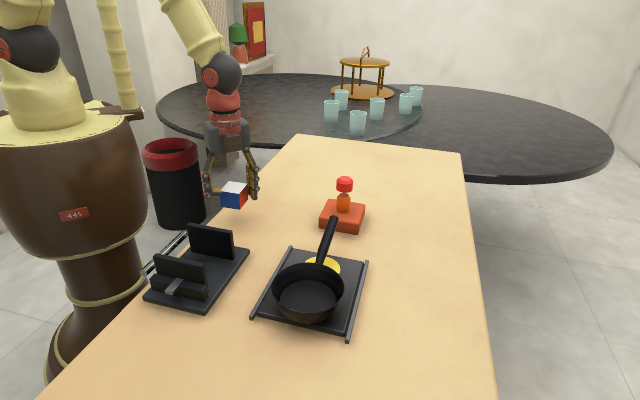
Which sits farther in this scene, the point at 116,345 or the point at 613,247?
the point at 613,247

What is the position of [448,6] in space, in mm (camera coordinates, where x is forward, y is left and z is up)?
(3721, -1308, 1970)

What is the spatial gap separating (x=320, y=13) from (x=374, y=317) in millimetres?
4111

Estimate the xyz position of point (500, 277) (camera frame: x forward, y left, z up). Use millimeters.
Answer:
(1954, -965, -414)

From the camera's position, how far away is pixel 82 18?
2.11 m

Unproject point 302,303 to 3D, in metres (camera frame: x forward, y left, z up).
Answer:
(0.658, 0.032, -0.186)

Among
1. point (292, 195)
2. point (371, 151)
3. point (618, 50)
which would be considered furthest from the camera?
point (618, 50)

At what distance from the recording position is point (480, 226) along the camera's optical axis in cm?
238.0

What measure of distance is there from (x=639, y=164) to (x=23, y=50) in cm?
432.0

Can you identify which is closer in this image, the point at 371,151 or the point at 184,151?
the point at 371,151

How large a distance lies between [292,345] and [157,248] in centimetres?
173.4

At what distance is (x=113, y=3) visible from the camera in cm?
94.2

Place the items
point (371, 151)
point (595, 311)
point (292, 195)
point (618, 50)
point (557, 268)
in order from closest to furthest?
point (292, 195), point (371, 151), point (595, 311), point (557, 268), point (618, 50)

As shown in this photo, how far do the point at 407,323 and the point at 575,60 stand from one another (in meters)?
4.17

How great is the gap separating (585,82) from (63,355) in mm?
4676

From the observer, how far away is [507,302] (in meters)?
1.80

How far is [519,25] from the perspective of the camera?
143.26 inches

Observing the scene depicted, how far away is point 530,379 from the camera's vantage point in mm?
1439

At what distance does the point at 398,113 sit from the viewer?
189.0cm

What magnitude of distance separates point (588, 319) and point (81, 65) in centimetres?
334.4

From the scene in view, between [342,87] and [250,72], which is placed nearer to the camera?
[342,87]

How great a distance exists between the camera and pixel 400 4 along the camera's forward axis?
3825 millimetres

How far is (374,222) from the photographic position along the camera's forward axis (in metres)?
0.93
